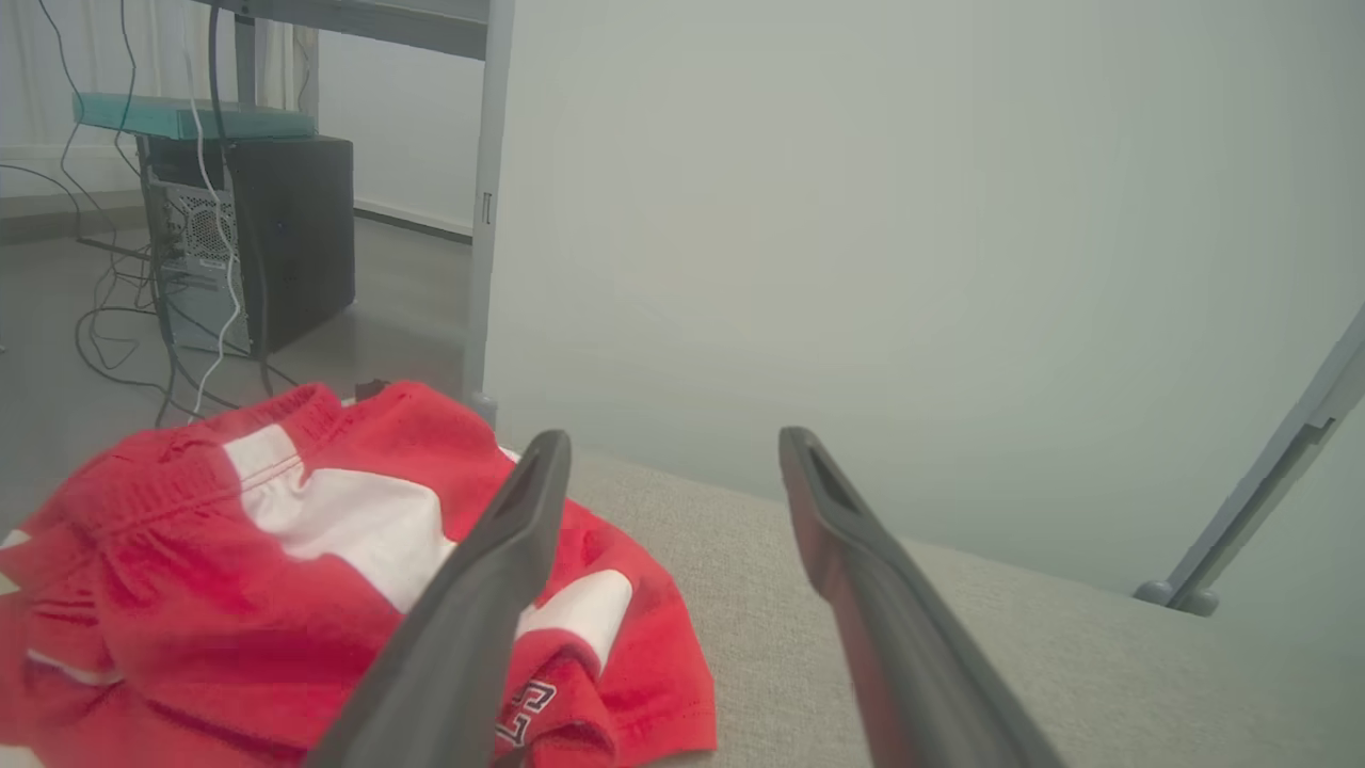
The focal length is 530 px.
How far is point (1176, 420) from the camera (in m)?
0.578
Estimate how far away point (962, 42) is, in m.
0.476
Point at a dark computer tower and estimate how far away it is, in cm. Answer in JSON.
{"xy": [286, 198], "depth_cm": 109.7}
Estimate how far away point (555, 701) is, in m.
0.156
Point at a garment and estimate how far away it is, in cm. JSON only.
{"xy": [220, 566], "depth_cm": 14.6}
